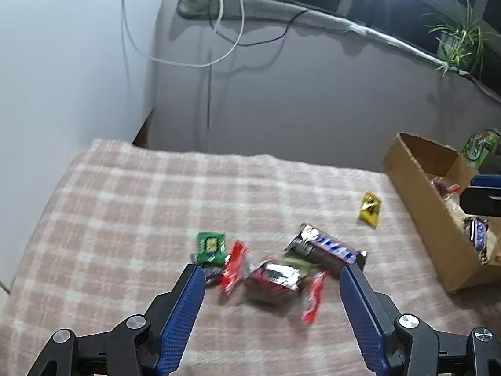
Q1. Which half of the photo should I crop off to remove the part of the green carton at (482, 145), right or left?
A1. right

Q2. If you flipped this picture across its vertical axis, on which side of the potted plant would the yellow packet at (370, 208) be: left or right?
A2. right

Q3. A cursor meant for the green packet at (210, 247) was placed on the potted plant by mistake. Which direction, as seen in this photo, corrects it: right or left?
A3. left

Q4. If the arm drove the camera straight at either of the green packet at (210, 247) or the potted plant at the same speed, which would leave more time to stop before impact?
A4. the potted plant

